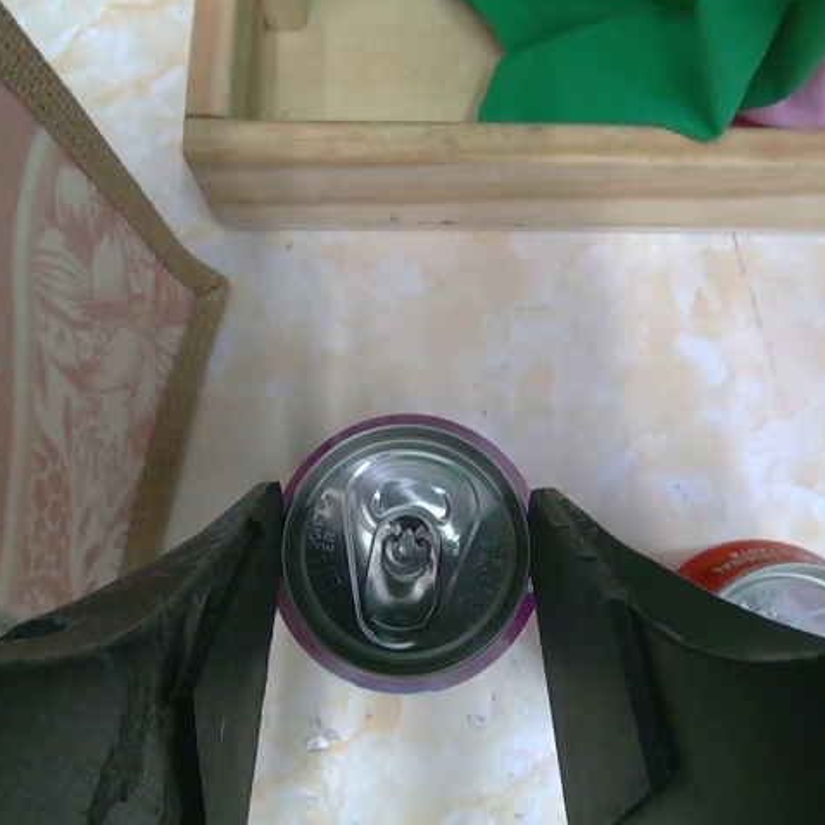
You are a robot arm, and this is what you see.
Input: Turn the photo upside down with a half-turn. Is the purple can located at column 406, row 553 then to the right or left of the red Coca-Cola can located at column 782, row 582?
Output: right
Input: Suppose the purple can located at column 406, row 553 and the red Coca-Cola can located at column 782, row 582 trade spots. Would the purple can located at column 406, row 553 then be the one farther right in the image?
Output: yes
